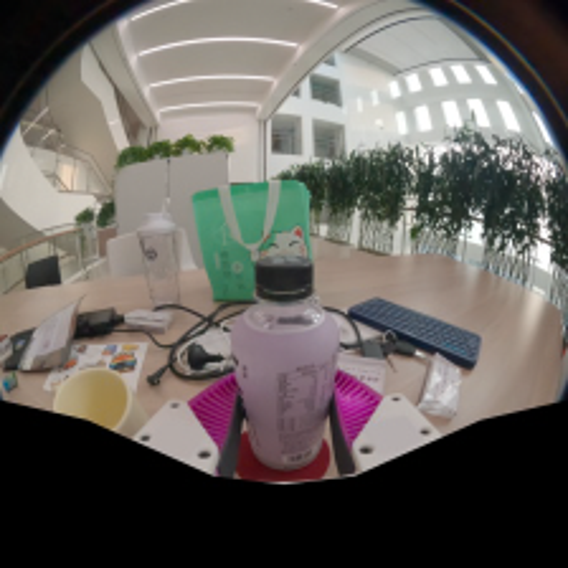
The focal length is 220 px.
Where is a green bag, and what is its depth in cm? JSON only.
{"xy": [237, 226], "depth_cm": 44.1}
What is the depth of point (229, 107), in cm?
483.2
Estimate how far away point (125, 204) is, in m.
2.15
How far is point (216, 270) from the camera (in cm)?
47.6
